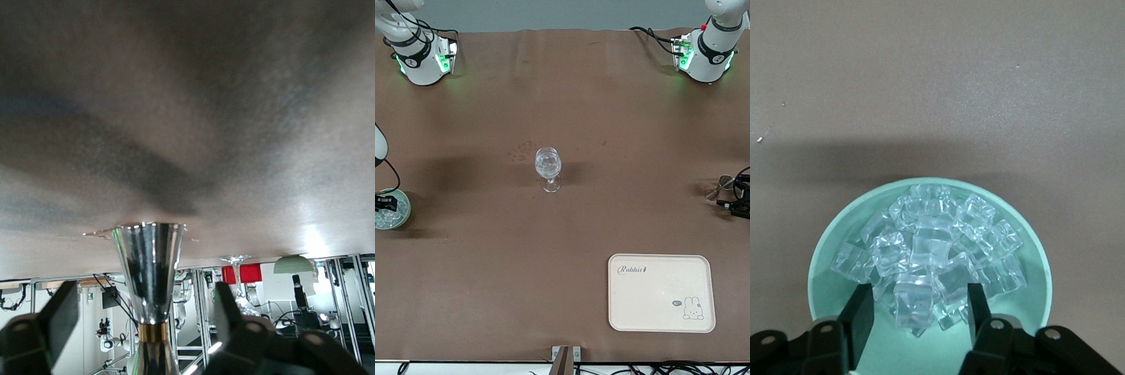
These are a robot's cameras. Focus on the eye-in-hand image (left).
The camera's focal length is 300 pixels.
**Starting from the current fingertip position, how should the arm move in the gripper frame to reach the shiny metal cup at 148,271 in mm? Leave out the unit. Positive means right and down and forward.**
(3, -24, -13)

